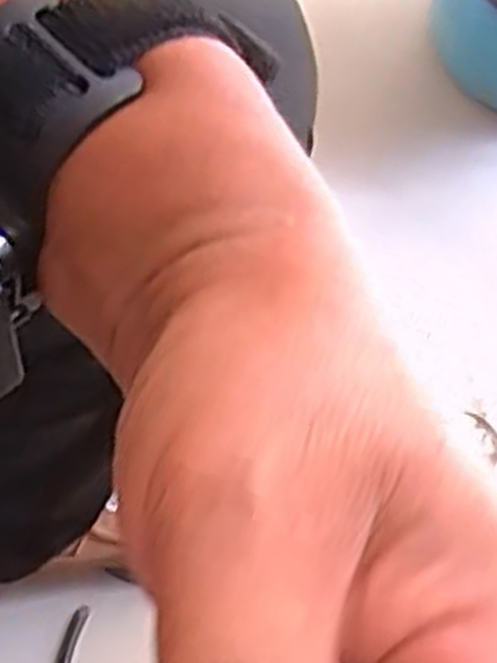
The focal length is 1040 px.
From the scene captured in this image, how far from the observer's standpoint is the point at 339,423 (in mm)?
160

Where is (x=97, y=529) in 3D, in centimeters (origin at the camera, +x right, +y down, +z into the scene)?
(-9.2, 12.1, 64.0)

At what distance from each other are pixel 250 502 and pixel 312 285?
5.1 cm

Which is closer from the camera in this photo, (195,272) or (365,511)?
(365,511)

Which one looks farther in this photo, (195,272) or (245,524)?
(195,272)

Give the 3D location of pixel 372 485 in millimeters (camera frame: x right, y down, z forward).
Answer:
(19, 24, 158)

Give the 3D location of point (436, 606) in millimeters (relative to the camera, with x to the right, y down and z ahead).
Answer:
(28, 41, 155)

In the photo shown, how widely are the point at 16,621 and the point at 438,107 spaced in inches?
21.97

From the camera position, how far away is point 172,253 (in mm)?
204

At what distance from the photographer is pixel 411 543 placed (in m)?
0.157

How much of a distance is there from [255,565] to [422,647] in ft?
0.100

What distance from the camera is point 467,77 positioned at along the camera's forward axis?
0.866 m

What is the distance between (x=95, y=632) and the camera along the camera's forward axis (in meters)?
0.676

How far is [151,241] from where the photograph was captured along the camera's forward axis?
0.207m

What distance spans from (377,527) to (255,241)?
65mm

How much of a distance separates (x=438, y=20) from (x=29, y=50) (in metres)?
0.681

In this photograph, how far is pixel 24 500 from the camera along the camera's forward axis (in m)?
0.579

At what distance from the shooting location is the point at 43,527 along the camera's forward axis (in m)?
0.599

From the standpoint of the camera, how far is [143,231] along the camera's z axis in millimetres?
209

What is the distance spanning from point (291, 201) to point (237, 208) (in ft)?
0.035
